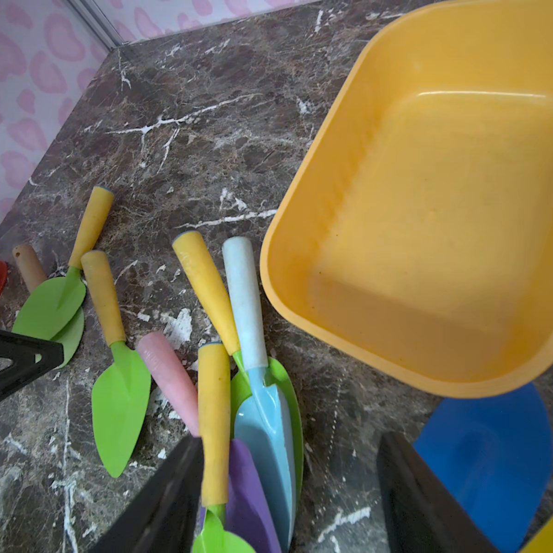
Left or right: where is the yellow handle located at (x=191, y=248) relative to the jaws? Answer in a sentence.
For alignment with the yellow handle located at (x=191, y=248), the direction of travel is left.
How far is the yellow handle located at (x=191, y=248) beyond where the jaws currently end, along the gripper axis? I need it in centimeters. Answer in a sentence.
The approach depth from the fingertips to the yellow handle located at (x=191, y=248) is about 17.0 centimetres.
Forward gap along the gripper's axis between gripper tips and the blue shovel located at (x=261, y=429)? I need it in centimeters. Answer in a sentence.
The blue shovel located at (x=261, y=429) lies ahead of the gripper tips, along the gripper axis, by 9.0 centimetres.
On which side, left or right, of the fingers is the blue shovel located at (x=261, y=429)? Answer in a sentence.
Relative to my fingers, the blue shovel located at (x=261, y=429) is on my left.
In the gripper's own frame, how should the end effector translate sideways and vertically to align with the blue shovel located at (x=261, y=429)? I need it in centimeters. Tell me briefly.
Move the gripper 1.7 centimetres left and 10.1 centimetres down.
